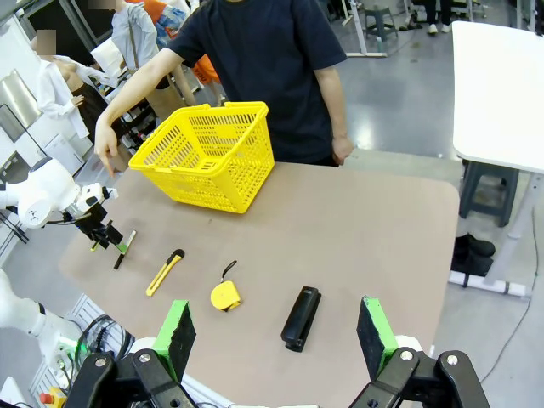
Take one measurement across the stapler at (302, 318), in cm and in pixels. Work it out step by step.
Physical size ~ 4.3 cm
Endpoints: (289, 314), (312, 322)
Apparent size = sqrt((312 - 289)**2 + (322 - 314)**2) = 24 px
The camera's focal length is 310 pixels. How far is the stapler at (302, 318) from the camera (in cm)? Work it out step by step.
Distance from the camera = focal length * physical size / apparent size = 310 * 4.3 / 24 = 55.5 cm
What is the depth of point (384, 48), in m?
3.090
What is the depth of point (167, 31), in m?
2.191
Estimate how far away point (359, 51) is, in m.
3.199
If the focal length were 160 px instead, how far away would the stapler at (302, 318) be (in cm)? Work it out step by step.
Distance from the camera = focal length * physical size / apparent size = 160 * 4.3 / 24 = 28.7 cm
